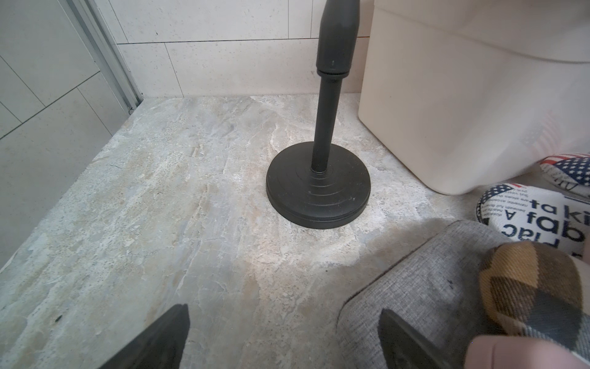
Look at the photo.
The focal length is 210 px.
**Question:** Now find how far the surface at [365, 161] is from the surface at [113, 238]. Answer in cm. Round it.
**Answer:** It comes to 28 cm.

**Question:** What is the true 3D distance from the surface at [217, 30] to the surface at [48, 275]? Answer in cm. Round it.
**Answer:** Looks like 36 cm.

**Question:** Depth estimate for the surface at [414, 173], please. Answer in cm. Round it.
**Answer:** It's 23 cm away.

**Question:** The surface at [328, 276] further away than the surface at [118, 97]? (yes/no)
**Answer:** no

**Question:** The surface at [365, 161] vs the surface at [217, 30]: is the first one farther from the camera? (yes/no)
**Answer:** no

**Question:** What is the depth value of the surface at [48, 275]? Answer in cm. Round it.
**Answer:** The surface at [48, 275] sits about 17 cm away.

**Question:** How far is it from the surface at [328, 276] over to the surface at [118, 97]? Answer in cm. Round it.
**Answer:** Around 45 cm, point to point.

